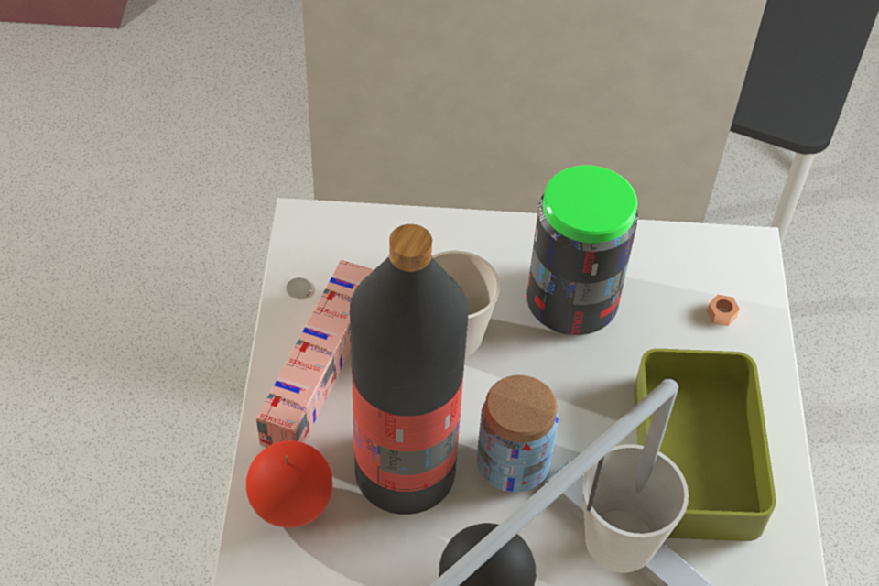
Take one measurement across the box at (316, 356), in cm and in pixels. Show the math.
Actual size ≈ 4.6 cm
Endpoints: (295, 346), (339, 368)
Size in the image = √((339 - 295)² + (368 - 346)²) = 49 px
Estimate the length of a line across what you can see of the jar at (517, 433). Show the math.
Actual size ≈ 6.2 cm
Endpoints: (480, 428), (554, 438)
Size in the image = √((554 - 480)² + (438 - 428)²) = 75 px
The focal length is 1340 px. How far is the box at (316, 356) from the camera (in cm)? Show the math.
Distance = focal length · actual size / size in the image = 1340 · 4.6 / 49 = 125.8 cm
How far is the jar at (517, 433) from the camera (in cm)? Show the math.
Distance = focal length · actual size / size in the image = 1340 · 6.2 / 75 = 110.8 cm
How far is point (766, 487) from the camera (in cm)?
113.4
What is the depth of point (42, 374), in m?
2.307
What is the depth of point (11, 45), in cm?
281.4
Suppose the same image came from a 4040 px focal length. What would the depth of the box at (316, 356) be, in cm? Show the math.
Distance = focal length · actual size / size in the image = 4040 · 4.6 / 49 = 379.3 cm
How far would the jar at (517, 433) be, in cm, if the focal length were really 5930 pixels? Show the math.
Distance = focal length · actual size / size in the image = 5930 · 6.2 / 75 = 490.2 cm
